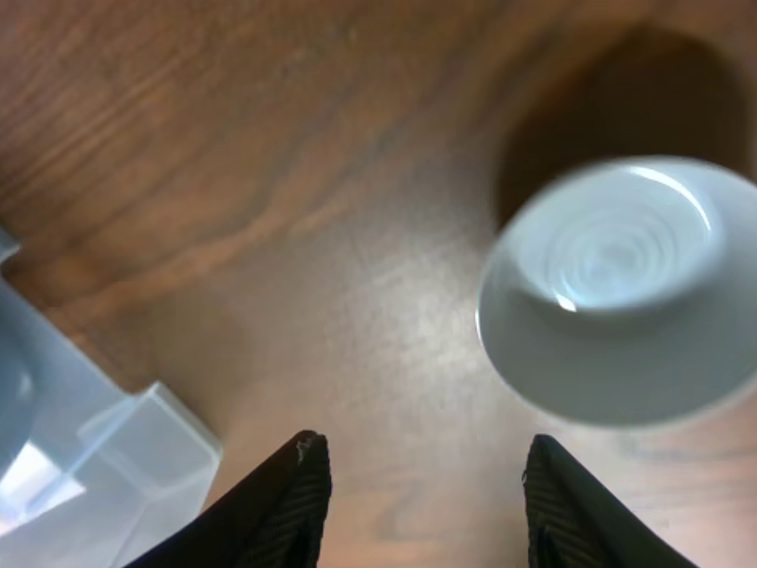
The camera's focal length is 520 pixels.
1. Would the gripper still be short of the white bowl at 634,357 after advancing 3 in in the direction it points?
Yes
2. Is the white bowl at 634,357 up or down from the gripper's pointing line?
Down
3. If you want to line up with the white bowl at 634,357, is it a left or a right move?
Right
